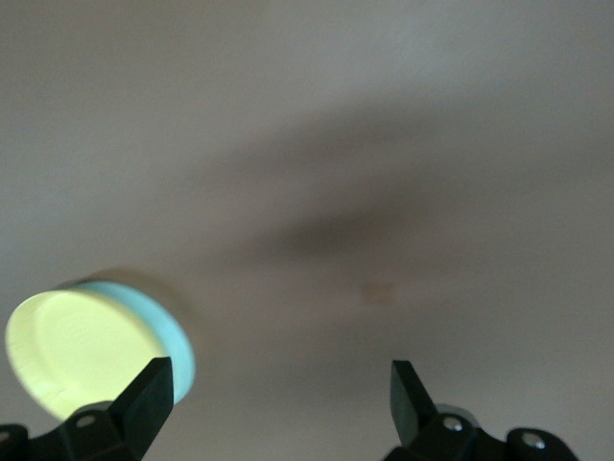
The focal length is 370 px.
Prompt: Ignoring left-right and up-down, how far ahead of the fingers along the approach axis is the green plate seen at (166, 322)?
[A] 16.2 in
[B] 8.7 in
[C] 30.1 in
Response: [B] 8.7 in

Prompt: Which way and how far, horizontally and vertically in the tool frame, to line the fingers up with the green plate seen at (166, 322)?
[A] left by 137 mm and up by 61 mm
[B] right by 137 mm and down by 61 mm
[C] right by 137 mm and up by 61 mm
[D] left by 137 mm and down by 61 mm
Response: [D] left by 137 mm and down by 61 mm

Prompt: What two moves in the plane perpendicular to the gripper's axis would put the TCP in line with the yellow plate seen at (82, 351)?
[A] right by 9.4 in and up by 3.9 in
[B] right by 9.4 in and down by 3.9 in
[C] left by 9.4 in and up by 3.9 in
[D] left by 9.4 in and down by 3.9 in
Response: [D] left by 9.4 in and down by 3.9 in

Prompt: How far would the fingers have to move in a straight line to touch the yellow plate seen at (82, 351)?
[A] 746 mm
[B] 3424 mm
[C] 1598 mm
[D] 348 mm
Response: [D] 348 mm

